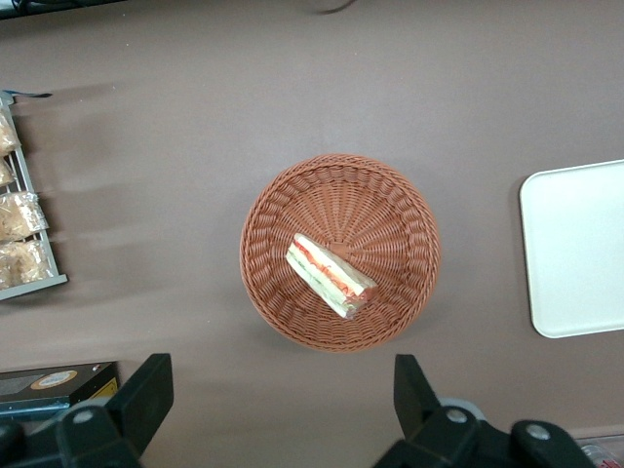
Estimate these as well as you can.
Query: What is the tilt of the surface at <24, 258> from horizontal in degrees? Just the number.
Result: 17
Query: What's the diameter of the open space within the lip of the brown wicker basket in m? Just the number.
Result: 0.275
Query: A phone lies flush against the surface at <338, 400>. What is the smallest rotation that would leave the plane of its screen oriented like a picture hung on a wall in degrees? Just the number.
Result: 90
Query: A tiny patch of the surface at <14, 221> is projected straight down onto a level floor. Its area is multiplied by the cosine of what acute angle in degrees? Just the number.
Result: 10
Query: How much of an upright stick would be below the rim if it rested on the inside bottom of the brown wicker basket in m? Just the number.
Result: 0.046
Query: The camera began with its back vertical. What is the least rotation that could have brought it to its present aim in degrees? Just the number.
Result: 85
